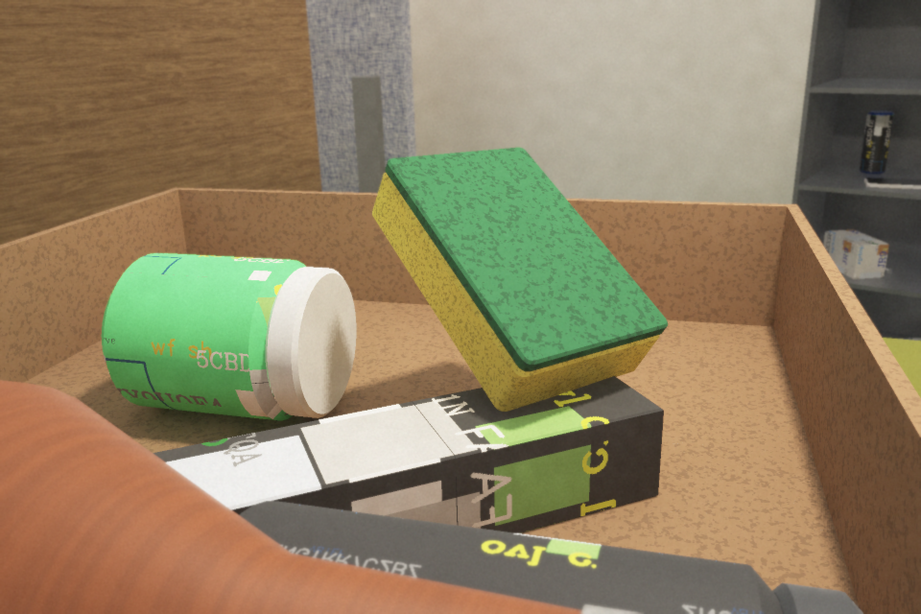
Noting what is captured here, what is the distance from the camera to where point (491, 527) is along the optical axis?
275 millimetres

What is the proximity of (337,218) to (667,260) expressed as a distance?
0.210 meters

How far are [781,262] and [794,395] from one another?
0.101m

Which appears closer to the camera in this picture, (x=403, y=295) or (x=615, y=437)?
(x=615, y=437)

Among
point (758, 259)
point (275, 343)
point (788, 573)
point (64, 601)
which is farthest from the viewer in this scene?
point (758, 259)

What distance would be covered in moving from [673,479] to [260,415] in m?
0.178

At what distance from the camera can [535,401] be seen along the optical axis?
0.295 metres

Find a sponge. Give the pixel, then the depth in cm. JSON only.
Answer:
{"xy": [514, 273], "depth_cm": 29.7}

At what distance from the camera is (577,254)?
31.7cm

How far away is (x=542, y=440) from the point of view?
0.893 feet

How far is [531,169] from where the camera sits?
350mm

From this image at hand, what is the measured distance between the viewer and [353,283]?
1.729 feet

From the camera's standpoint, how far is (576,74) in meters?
3.857

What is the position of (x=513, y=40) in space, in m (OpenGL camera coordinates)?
(0.270, 1.350, -4.000)

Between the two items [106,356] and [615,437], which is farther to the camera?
[106,356]

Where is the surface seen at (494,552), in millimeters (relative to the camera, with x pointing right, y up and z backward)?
(7, -51, -163)

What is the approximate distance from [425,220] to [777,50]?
3.449 metres

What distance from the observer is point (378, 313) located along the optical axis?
0.505 meters
